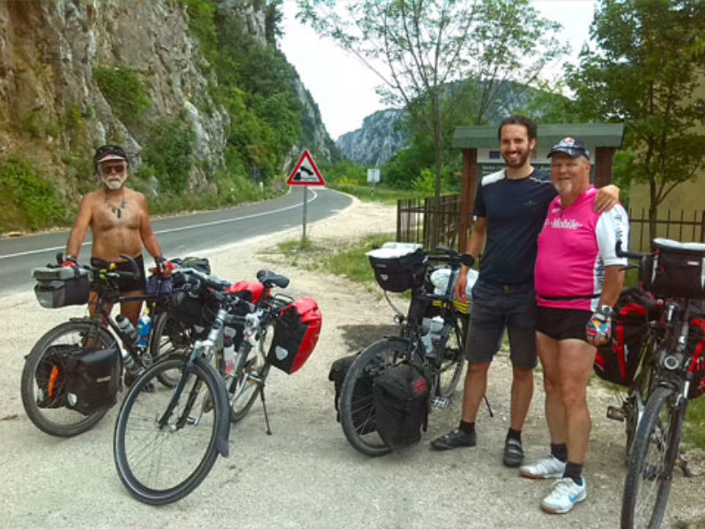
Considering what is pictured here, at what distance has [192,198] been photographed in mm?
29438

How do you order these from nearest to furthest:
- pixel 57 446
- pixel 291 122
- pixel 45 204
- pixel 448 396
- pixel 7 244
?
pixel 57 446
pixel 448 396
pixel 7 244
pixel 45 204
pixel 291 122

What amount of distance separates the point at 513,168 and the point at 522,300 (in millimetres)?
790

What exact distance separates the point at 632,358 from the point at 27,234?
16966 millimetres

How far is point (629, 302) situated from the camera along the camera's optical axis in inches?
139

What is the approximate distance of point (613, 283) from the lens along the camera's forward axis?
318cm

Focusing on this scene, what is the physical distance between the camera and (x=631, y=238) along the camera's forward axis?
43.8ft

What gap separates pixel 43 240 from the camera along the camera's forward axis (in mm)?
15758

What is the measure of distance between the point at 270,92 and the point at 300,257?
5186 centimetres

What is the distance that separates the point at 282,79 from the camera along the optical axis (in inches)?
2485

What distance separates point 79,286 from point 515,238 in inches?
107

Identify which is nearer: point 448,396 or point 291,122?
point 448,396

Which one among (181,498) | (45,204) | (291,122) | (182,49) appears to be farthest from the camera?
(291,122)

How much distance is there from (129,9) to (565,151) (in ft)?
105

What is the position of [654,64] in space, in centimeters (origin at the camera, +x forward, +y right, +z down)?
(1084, 517, -342)

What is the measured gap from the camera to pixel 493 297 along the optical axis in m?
3.91

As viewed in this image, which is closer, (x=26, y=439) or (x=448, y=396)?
(x=26, y=439)

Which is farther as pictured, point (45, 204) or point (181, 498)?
point (45, 204)

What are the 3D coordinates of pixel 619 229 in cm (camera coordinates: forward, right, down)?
(322, 136, -18)

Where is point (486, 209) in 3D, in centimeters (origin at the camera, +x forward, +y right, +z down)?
(390, 83, -34)

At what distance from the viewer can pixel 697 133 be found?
11.6 m

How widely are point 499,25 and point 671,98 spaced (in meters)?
5.77

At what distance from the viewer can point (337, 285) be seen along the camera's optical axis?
10383 millimetres
